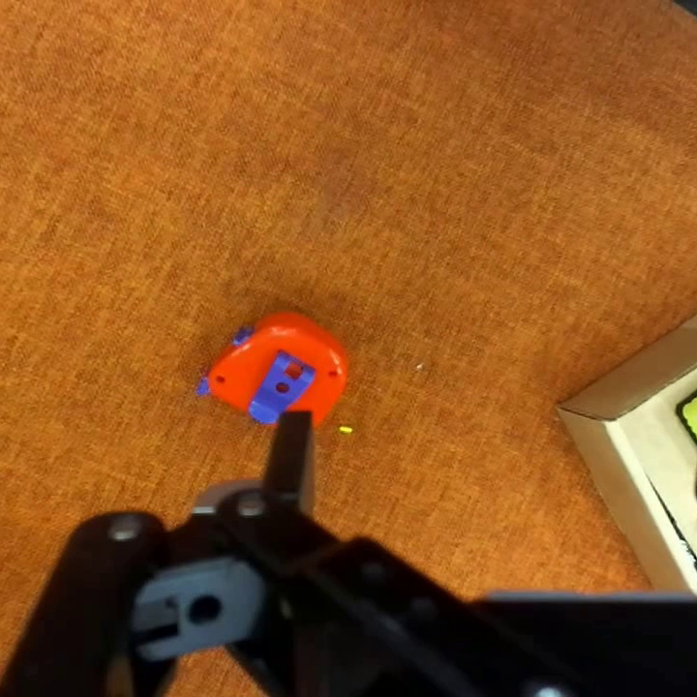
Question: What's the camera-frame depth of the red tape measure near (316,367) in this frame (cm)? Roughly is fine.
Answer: The depth is 33 cm.

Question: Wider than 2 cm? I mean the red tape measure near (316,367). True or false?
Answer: True

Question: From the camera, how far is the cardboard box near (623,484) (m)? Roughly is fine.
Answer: About 0.36 m from the camera.

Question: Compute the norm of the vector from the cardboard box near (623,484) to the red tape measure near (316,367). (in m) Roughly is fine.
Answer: approx 0.17 m

